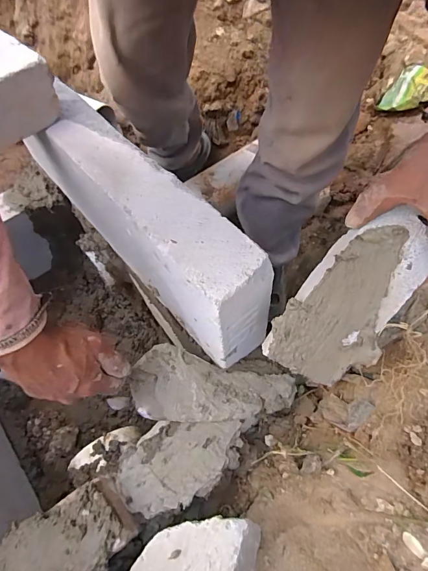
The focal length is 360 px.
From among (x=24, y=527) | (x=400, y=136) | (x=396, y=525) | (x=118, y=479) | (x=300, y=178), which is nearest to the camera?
(x=396, y=525)

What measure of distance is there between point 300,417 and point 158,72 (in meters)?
0.515

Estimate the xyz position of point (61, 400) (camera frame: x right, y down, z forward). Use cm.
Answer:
(-15.7, 11.8, 37.3)

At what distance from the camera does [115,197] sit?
0.400 meters

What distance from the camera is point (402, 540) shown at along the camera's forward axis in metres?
0.323

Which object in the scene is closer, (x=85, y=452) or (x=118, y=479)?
(x=118, y=479)

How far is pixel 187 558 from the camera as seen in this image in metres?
0.351

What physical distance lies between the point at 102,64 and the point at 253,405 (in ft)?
1.597

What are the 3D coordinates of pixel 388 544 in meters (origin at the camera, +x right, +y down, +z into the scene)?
(0.157, 0.234, 0.328)

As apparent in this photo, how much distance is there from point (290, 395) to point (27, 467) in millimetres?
532

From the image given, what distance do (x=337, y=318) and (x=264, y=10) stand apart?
887mm

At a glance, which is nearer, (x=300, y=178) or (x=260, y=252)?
(x=260, y=252)

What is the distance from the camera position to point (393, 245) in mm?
311

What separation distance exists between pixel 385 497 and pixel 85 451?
0.401 m

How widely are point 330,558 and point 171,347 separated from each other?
27.9cm

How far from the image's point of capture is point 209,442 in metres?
0.434

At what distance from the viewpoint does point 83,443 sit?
0.723m

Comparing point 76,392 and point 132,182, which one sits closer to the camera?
point 76,392

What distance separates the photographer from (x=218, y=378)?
46.3cm

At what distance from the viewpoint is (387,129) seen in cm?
78.1

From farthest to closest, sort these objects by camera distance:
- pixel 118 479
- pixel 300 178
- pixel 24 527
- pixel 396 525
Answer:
pixel 300 178 → pixel 118 479 → pixel 24 527 → pixel 396 525

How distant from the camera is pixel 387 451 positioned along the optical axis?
0.369 meters

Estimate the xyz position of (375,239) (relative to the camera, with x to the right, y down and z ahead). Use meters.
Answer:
(0.138, -0.039, 0.311)
